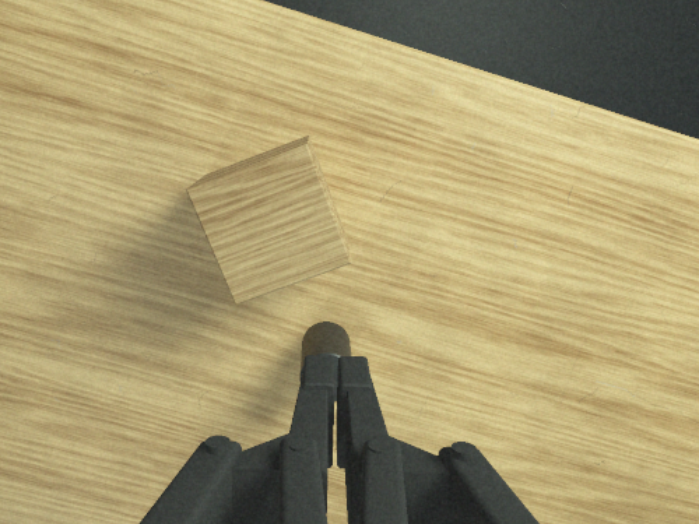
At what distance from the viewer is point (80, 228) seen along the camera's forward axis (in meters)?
0.293

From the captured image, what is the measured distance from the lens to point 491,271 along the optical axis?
1.008 ft

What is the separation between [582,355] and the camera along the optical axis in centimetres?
32.0

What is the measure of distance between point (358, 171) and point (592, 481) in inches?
7.85

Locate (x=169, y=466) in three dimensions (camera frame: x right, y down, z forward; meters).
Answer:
(-0.091, 0.103, 0.325)

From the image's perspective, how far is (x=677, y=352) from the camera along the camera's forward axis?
32.2 centimetres

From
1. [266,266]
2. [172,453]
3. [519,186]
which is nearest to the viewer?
[266,266]

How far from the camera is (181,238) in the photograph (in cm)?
29.6

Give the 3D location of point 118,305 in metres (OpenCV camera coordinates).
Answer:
(-0.109, 0.020, 0.303)

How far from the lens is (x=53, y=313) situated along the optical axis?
0.302m

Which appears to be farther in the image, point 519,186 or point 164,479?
point 164,479

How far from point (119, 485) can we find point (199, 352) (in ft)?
0.277

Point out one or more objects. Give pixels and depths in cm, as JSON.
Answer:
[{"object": "cube", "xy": [270, 221], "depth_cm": 24.6}]

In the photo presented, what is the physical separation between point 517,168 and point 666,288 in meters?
0.093

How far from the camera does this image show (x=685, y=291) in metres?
0.314

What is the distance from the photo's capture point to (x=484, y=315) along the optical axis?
1.025 feet

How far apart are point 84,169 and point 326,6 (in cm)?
81.4

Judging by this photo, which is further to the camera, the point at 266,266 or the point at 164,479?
the point at 164,479
